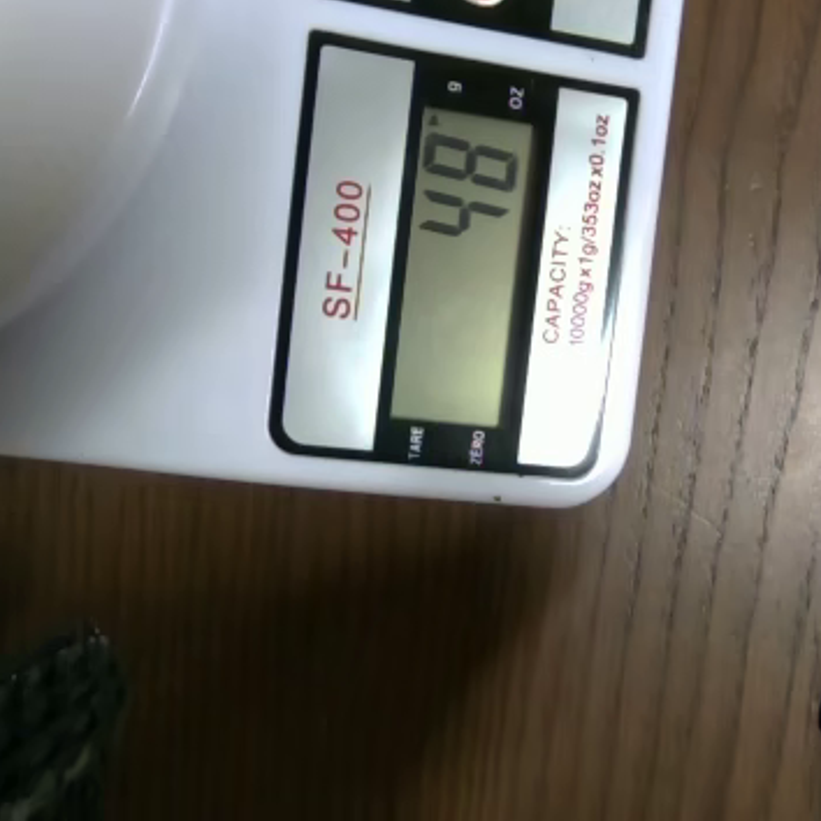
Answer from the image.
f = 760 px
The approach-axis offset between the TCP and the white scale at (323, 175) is 6cm.
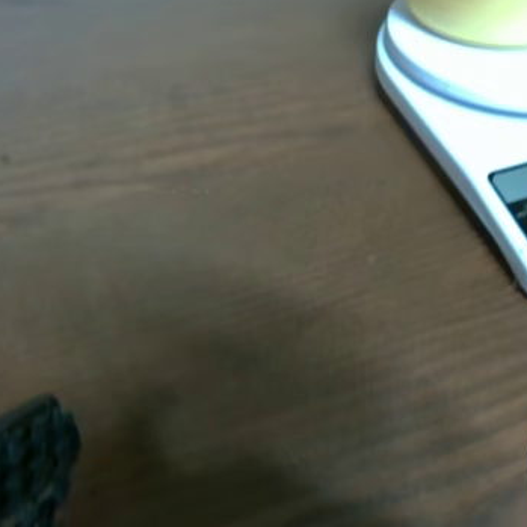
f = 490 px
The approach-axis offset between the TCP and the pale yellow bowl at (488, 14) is 18cm.
